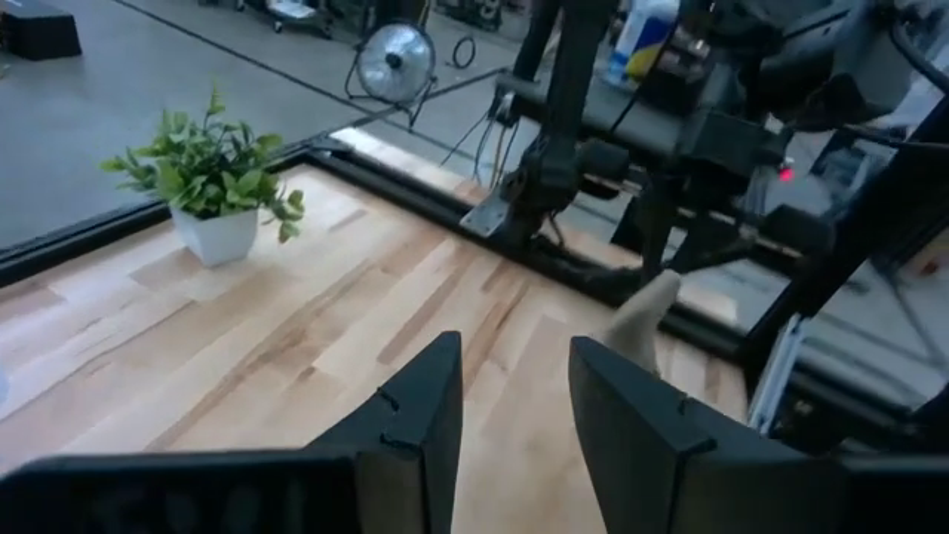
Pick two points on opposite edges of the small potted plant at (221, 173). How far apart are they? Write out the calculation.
Actual size ≈ 13.1 cm
Endpoints: (175, 225), (257, 135)
Size in pixels = √((257 − 175)² + (225 − 135)²) = 122 px
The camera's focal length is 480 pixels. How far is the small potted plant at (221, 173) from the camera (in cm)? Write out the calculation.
Distance from the camera = focal length × actual size / size in pixels = 480 × 13.1 / 122 = 51.5 cm
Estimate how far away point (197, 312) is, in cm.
48.6
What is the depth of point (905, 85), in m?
0.30
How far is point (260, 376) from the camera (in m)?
0.45
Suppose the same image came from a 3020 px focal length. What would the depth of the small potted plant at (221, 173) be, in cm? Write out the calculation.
Distance from the camera = focal length × actual size / size in pixels = 3020 × 13.1 / 122 = 324.3 cm
